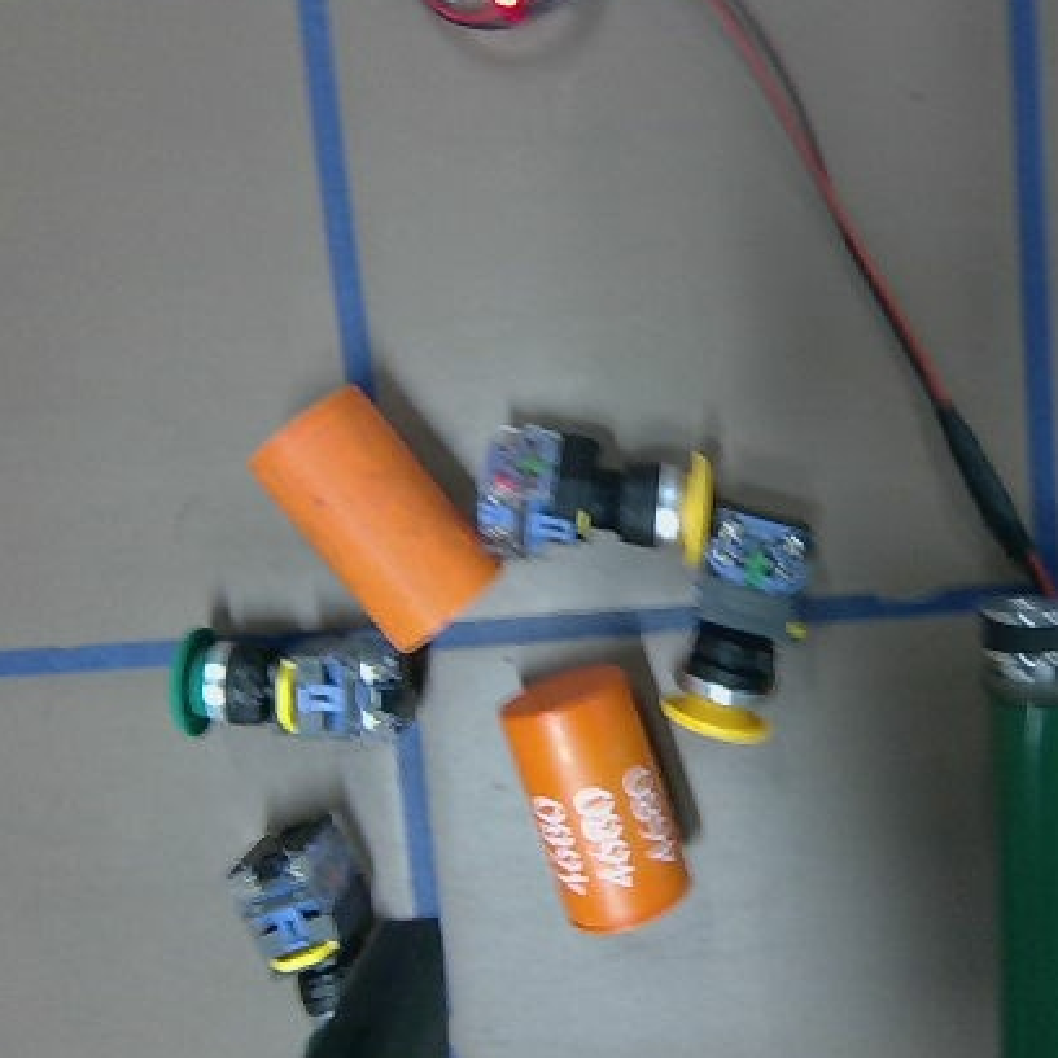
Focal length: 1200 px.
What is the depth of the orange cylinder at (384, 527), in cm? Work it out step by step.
Real size ≈ 8.1 cm
Endpoints: (297, 419), (454, 615)
Size in pixels = √((454 − 297)² + (615 − 419)²) = 251 px
Depth = focal length × real size ÷ size in pixels = 1200 × 8.1 ÷ 251 = 38.7 cm
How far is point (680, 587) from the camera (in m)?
0.440
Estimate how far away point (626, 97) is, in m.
0.411
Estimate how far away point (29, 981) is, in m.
0.458
